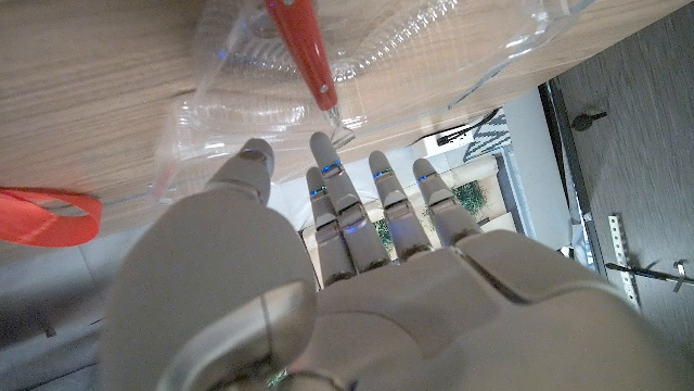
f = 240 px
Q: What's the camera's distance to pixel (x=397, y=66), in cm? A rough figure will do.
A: 20 centimetres
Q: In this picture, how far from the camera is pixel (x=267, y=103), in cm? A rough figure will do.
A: 18 centimetres
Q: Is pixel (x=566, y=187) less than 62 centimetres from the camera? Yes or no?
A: No
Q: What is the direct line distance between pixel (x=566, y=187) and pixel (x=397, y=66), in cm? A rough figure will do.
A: 192 centimetres
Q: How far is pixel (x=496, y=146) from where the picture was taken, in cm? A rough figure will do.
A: 76 centimetres
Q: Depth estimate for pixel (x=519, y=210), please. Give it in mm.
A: 762 millimetres
